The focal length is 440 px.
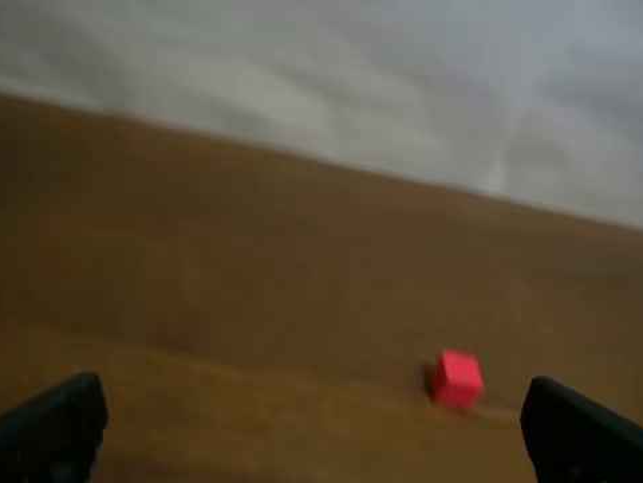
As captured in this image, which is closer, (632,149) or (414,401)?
(414,401)

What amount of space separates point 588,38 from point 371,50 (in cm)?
26.3

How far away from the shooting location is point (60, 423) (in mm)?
82

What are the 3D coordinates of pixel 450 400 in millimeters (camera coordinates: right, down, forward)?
(92, 113, 310)

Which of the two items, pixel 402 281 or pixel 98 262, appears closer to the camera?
pixel 98 262

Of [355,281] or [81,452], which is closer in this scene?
[81,452]

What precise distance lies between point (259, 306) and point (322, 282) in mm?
69

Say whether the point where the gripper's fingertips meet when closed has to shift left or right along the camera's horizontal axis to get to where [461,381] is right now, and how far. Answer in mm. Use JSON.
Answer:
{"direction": "right", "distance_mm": 100}

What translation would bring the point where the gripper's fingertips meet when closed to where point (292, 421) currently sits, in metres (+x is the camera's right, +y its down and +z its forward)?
(-0.016, 0.079, 0.178)

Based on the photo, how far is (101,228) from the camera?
38.8 cm

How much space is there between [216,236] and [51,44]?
0.382 m

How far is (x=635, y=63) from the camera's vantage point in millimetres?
550

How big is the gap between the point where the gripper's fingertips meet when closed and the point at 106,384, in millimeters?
220

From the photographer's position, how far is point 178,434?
25.1 centimetres

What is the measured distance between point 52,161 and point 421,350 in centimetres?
42.7

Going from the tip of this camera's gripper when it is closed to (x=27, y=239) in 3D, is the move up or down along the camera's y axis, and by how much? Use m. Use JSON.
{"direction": "up", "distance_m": 0.038}

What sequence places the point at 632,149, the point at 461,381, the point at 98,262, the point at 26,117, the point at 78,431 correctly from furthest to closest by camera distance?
the point at 632,149
the point at 26,117
the point at 98,262
the point at 461,381
the point at 78,431

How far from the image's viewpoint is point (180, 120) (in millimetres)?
608

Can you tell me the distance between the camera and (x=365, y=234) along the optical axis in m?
0.485

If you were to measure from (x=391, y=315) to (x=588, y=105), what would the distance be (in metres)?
0.430

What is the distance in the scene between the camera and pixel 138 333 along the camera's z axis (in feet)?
0.994

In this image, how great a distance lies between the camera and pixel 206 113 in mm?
601

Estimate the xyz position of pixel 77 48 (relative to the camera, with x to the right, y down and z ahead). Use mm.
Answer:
(-321, -252, 556)

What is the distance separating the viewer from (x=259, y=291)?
0.367m

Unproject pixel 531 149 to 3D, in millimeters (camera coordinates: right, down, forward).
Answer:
(294, -129, 616)

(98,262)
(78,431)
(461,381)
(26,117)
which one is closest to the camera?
(78,431)

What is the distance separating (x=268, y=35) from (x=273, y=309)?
0.368 metres
